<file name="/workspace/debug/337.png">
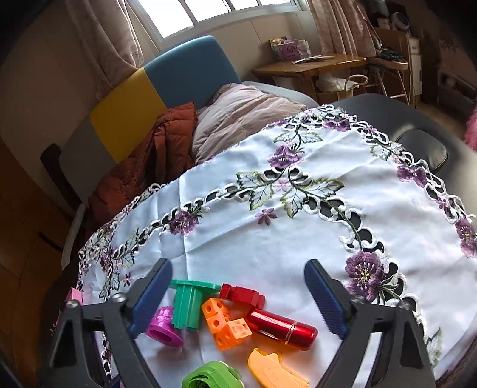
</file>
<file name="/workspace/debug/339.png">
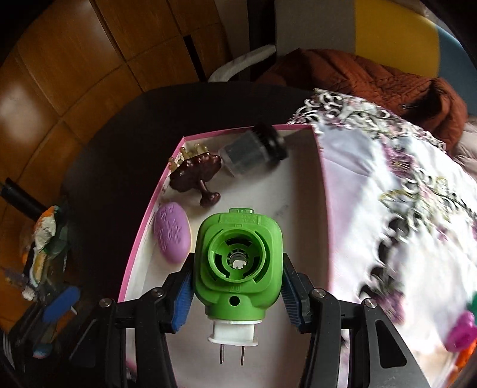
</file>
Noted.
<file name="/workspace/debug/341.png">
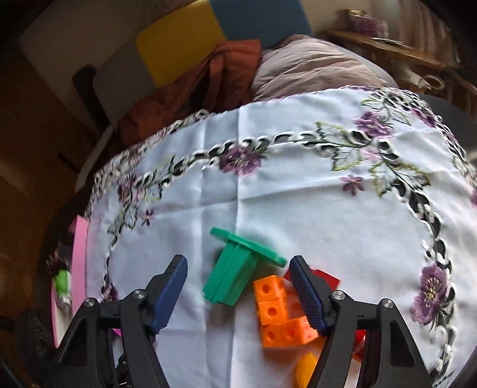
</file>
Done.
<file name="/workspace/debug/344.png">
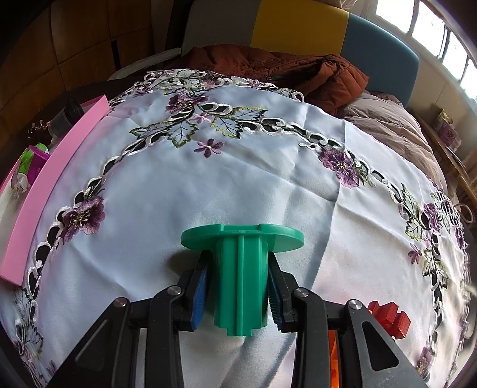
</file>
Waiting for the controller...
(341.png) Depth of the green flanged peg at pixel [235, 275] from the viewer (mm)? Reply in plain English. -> The distance between the lens and the green flanged peg at pixel [235, 275] is 135 millimetres.
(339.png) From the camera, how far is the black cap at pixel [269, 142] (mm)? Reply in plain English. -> By my estimate, the black cap at pixel [269, 142] is 179 millimetres from the camera.
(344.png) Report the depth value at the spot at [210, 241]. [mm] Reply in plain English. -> The photo places the spot at [210, 241] at a depth of 100 millimetres.
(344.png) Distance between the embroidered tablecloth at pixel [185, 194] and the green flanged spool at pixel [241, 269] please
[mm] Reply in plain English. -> The actual distance between the embroidered tablecloth at pixel [185, 194] and the green flanged spool at pixel [241, 269] is close to 82 millimetres.
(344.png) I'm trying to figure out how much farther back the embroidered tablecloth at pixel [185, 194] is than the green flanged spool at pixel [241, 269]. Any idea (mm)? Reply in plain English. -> The distance from the camera to the embroidered tablecloth at pixel [185, 194] exceeds that to the green flanged spool at pixel [241, 269] by 56 millimetres.
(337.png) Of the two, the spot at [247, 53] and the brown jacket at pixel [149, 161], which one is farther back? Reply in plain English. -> Depth comparison of the spot at [247, 53] and the brown jacket at pixel [149, 161]: the farther is the spot at [247, 53].
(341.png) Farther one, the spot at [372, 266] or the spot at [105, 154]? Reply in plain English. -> From the camera's viewpoint, the farther of the spot at [372, 266] and the spot at [105, 154] is the spot at [105, 154].
